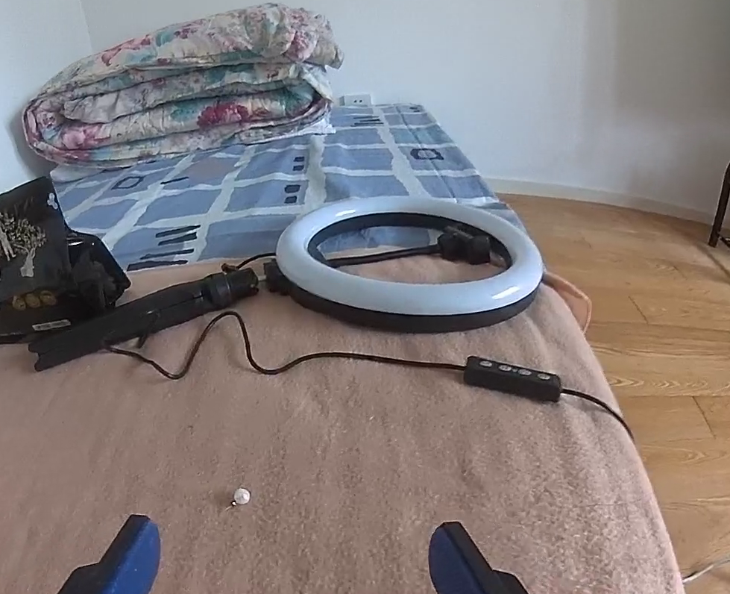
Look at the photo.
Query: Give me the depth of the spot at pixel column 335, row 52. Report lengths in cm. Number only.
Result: 88.6
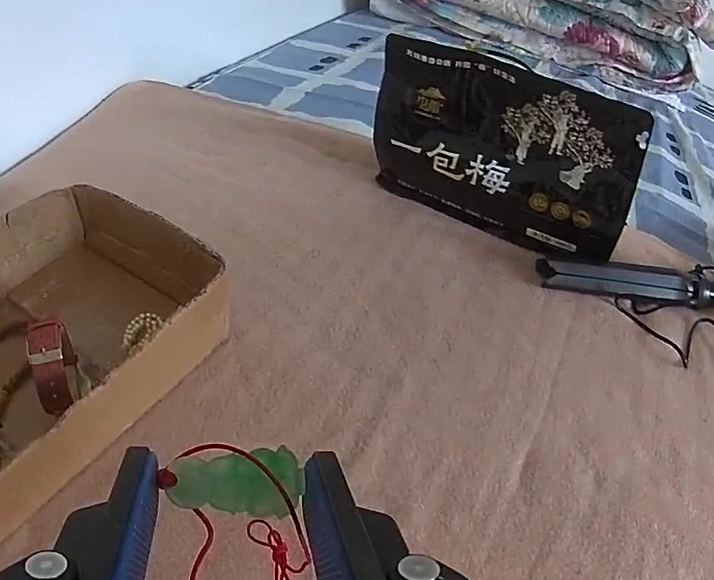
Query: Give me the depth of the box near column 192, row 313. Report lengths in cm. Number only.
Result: 29.7
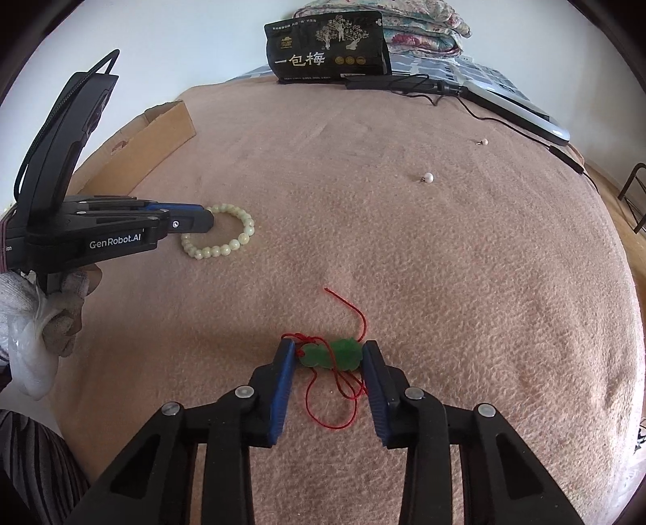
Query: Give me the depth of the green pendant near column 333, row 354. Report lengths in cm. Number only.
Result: 11.7
